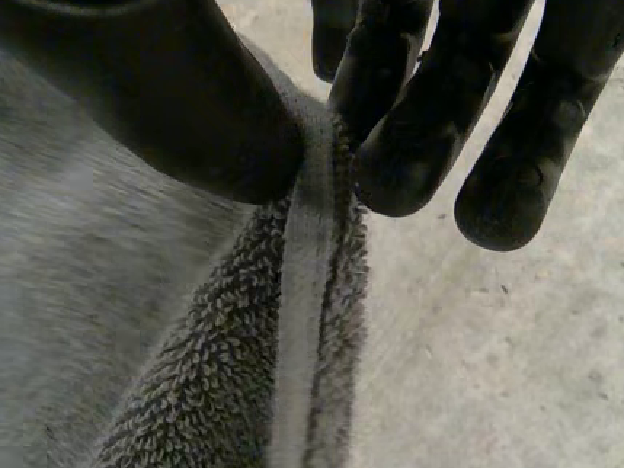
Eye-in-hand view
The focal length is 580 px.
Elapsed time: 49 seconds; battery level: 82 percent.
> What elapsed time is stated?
49 seconds
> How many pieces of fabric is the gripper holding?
One piece
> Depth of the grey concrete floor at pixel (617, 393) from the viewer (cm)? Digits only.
56.9
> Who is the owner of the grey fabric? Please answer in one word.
Unknown
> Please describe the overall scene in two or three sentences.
A black robotic hand reaches in from the top of the view and pinches the edge of a grey, looped-pile fabric that resembles a towel. The fabric hangs down through the left and centre of the image, with a smooth hem running along its edge. A pale, speckled surface is visible in the background.
